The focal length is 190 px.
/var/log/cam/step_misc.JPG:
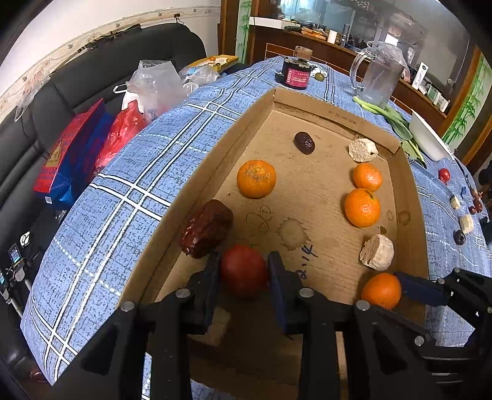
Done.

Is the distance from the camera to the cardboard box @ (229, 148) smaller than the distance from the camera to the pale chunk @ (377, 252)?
Nope
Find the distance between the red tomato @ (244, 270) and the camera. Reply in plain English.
Maybe 4.1 inches.
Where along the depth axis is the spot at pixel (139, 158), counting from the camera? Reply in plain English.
Roughly 6.6 inches.
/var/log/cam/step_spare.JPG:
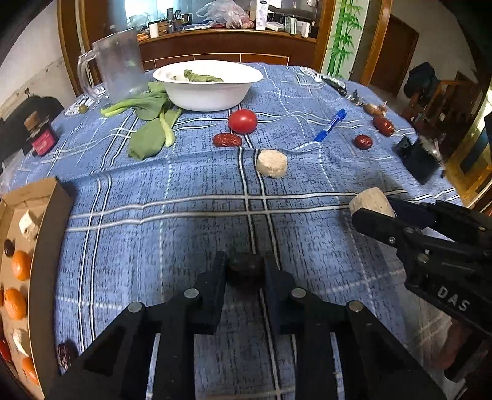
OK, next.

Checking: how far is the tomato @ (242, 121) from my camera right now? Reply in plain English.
Looks like 7.6 inches.
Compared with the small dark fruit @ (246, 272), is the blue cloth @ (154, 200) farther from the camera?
Yep
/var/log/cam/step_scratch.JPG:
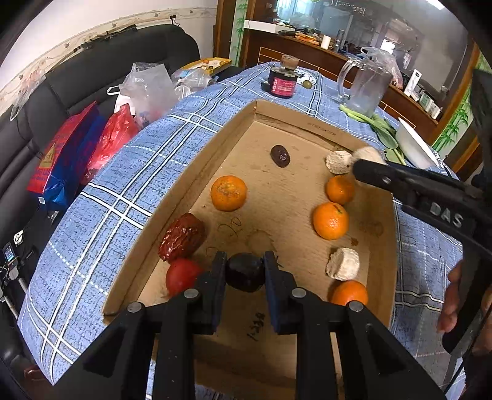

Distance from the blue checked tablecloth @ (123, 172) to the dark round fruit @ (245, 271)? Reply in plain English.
Roughly 6.6 inches in a straight line.
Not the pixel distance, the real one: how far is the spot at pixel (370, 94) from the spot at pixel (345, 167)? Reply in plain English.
Approximately 10.8 inches.
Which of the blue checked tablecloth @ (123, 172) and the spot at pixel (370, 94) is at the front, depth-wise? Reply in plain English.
The blue checked tablecloth @ (123, 172) is the nearer one.
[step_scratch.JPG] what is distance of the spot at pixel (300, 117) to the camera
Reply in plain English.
The camera is 9.2 inches from the spot at pixel (300, 117).
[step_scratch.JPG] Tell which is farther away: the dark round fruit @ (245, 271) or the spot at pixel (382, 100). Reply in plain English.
Probably the spot at pixel (382, 100).
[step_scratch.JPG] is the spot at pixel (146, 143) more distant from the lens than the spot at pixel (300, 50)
Nope
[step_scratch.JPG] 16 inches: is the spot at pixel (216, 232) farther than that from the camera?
Nope
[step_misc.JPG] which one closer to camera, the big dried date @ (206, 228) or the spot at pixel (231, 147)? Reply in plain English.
The big dried date @ (206, 228).
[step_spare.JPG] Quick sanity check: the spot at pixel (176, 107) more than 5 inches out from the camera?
Yep
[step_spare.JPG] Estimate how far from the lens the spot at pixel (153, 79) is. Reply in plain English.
The spot at pixel (153, 79) sits about 12.1 inches away.
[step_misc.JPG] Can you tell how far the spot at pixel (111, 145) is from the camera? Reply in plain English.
The depth is 17.1 inches.
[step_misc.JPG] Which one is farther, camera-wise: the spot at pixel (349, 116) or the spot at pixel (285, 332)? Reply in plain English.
The spot at pixel (349, 116) is farther.
